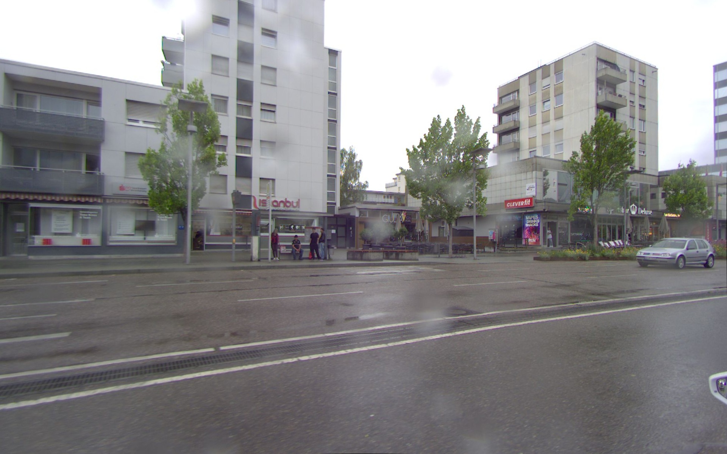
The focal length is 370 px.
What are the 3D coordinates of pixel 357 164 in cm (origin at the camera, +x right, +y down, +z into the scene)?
(-185, -1329, 7863)

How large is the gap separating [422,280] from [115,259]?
17.4m

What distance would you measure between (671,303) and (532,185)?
27.2 m

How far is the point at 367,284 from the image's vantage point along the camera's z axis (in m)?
10.0

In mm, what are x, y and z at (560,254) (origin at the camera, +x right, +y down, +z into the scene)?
(11165, 1380, 21478)

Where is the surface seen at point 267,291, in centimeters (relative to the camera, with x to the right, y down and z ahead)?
(-237, 141, 891)

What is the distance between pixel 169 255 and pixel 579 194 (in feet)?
98.6

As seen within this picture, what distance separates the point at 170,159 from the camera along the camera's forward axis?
15870 mm

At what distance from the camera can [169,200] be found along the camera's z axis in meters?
16.2

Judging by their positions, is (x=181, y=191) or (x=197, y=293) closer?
(x=197, y=293)

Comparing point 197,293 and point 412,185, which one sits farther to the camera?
point 412,185

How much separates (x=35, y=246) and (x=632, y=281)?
25.4 meters

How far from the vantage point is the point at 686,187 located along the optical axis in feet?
119

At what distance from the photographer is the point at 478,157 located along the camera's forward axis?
23.6m

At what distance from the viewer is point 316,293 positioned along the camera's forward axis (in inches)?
338

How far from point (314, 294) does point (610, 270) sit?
38.6ft

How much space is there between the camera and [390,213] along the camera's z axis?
1446 inches

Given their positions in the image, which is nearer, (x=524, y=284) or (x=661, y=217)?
(x=524, y=284)

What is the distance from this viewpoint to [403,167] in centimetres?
2460

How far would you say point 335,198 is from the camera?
1523 inches

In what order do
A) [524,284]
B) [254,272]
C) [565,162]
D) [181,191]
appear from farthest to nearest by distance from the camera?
[565,162]
[181,191]
[254,272]
[524,284]

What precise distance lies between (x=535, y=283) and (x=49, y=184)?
22062 millimetres

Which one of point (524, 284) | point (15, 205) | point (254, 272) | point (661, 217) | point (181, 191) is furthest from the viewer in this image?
point (661, 217)
